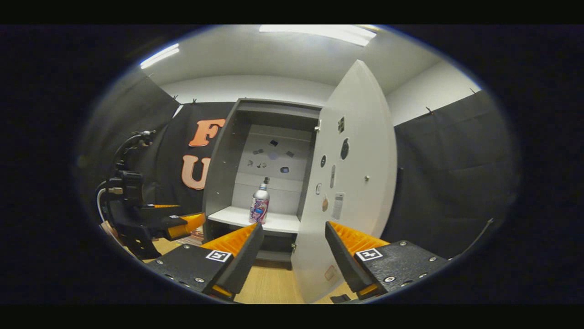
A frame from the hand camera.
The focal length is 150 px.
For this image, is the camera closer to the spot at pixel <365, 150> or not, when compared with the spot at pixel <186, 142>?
Yes.
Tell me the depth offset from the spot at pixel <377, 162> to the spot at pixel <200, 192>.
Approximately 0.692 meters.
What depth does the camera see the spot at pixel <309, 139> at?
Approximately 0.907 meters.
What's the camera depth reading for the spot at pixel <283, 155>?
Approximately 0.878 meters.
